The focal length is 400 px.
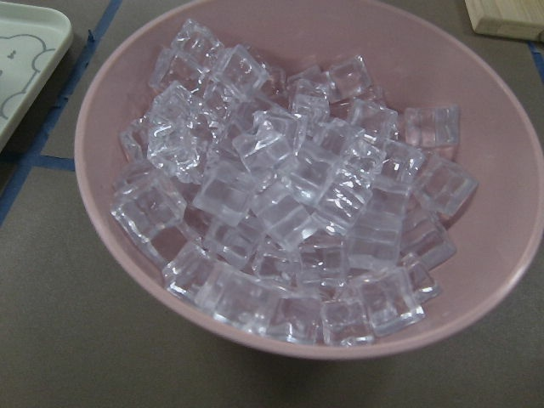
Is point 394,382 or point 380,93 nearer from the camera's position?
point 394,382

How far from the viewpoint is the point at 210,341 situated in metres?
0.216

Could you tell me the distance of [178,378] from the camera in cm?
20.5

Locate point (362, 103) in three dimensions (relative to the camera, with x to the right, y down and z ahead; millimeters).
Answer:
(53, -61, 235)

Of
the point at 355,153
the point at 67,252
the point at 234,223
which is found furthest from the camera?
the point at 67,252

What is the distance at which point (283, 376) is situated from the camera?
209 mm

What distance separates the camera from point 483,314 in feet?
0.444

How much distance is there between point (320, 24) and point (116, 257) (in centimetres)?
18.3

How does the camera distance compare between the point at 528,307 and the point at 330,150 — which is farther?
the point at 528,307

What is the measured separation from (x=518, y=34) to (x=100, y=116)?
0.392 m

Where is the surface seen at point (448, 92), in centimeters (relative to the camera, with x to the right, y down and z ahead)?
(9.9, -6.5, 22.4)

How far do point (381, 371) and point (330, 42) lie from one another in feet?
0.636

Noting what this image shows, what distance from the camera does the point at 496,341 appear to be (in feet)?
0.751

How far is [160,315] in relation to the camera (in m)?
0.221

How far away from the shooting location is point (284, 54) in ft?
0.798

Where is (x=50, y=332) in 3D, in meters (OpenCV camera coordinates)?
(-0.119, 0.068, 0.212)

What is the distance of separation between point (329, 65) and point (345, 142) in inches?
2.72

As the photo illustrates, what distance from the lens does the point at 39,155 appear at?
269mm

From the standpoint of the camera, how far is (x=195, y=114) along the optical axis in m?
0.201

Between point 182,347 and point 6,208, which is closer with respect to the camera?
point 182,347

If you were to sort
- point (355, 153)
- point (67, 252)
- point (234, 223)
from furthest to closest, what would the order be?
point (67, 252) → point (355, 153) → point (234, 223)

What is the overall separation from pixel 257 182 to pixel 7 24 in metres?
0.295

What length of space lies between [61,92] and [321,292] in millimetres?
254
